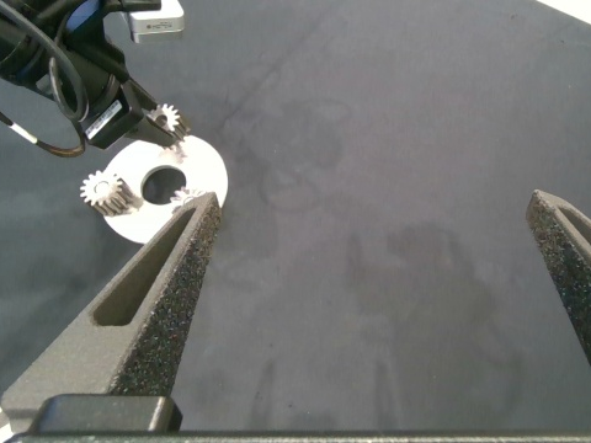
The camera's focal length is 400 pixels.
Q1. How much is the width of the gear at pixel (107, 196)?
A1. 5.2 cm

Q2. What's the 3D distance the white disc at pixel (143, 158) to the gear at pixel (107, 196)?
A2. 6.1 cm

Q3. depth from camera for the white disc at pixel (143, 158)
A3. 44.9 cm

